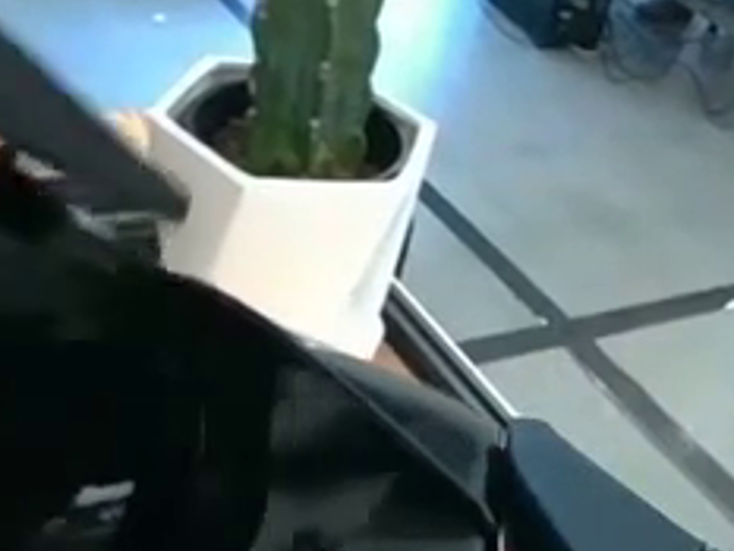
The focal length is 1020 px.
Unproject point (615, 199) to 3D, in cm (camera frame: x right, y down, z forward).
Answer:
(66.8, -20.2, 273.4)

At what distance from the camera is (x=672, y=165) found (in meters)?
2.998

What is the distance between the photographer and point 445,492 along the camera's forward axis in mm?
85

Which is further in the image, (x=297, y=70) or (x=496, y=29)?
(x=496, y=29)

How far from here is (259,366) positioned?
0.449ft

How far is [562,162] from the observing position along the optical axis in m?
2.869

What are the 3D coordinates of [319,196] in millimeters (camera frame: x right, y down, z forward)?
(-21, -35, 468)

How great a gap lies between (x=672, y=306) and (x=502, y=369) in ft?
1.817

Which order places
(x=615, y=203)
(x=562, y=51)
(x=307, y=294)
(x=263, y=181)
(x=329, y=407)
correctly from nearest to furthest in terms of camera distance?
(x=329, y=407) → (x=263, y=181) → (x=307, y=294) → (x=615, y=203) → (x=562, y=51)

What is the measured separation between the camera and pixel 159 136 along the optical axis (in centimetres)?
49.5

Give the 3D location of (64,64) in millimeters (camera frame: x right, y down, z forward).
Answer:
(-779, -545, 2705)

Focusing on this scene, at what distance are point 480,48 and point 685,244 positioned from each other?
1151 mm

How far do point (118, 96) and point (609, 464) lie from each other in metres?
1.538

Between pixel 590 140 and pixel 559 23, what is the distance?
2.117 ft

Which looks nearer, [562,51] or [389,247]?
[389,247]

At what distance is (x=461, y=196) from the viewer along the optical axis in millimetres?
2581

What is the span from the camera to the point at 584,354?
7.016ft

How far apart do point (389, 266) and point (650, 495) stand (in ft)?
4.724

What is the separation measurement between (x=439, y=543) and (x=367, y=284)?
455mm

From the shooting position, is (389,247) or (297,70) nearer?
(297,70)

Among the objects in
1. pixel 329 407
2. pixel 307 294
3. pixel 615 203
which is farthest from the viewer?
pixel 615 203

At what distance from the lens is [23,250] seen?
12.8 centimetres

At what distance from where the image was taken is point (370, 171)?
0.547 m
